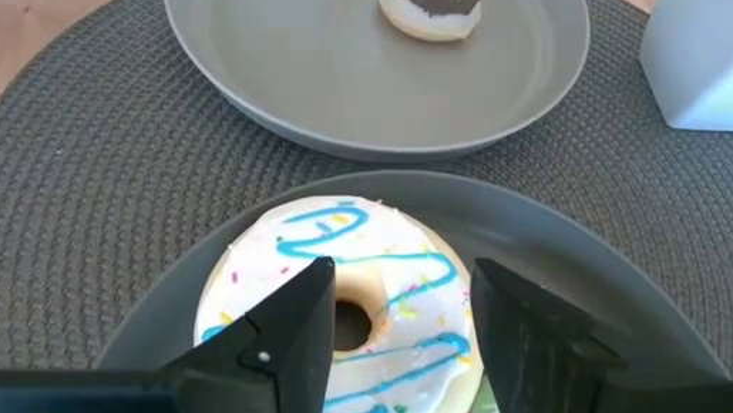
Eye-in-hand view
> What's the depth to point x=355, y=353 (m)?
That's 0.11 meters.
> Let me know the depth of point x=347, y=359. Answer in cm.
11 centimeters.
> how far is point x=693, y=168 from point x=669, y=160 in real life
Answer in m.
Best guess: 0.01 meters.
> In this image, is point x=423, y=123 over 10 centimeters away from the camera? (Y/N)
Y
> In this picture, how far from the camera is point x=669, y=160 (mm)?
The depth is 212 millimeters.
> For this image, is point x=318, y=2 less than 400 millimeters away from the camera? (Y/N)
Y
